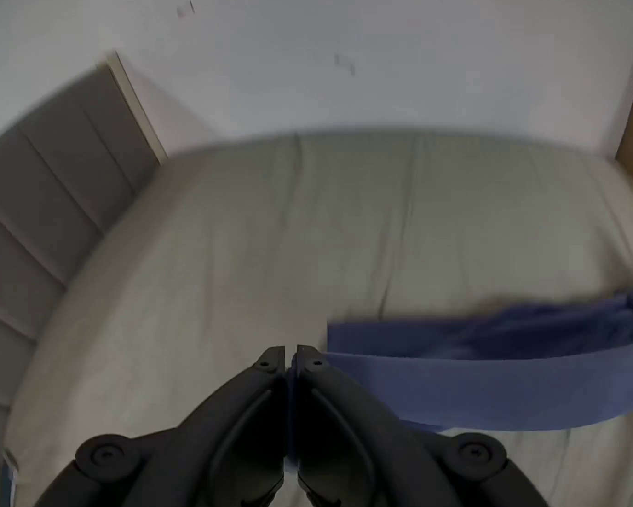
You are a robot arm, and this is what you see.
farther object (pixel <254, 101> | pixel <141, 225>) = pixel <254, 101>
pixel <99, 135> depth (from camera) (inches) = 17
pixel <310, 112> camera distance (inches) = 23
less depth (pixel <409, 134> vs pixel <316, 312>) = pixel <316, 312>
measured distance pixel <99, 135> to pixel <310, 112> (inches) = 21
distance camera to pixel <193, 177> (inches) = 20
dist pixel <409, 134> to pixel <254, 101> (inches) = 15
